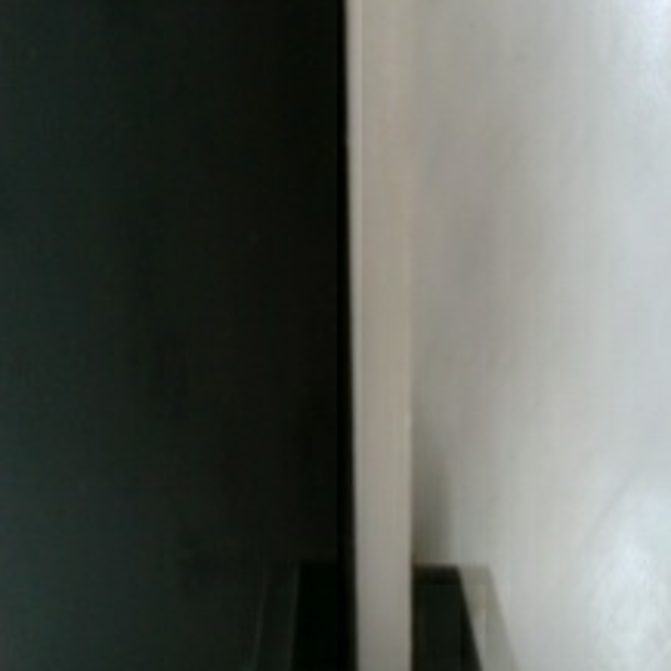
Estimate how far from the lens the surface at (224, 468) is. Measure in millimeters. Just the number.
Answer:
93
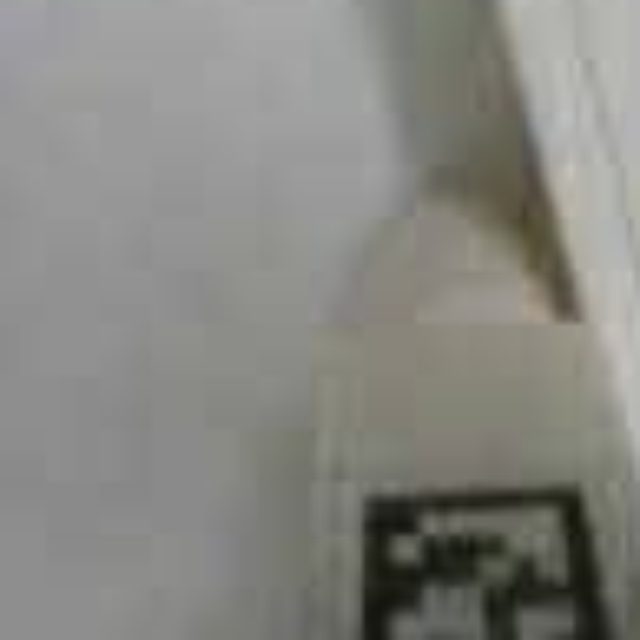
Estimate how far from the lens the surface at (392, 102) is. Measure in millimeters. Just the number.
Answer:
143
